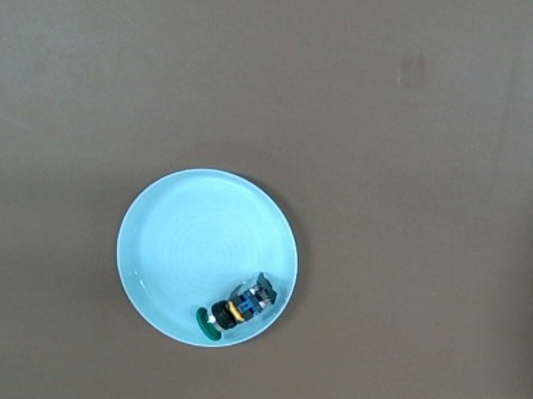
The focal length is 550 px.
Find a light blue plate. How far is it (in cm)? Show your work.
Pixel: (203, 229)
Edge pixels: (117, 258), (296, 258)
Apparent span = 296 - 117 = 179 px
Real span ~ 18.5 cm
Depth = focal length * real span / apparent span = 550 * 18.5 / 179 = 56.8 cm
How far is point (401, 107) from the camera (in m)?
0.523
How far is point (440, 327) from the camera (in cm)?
56.7
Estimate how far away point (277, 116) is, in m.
0.532
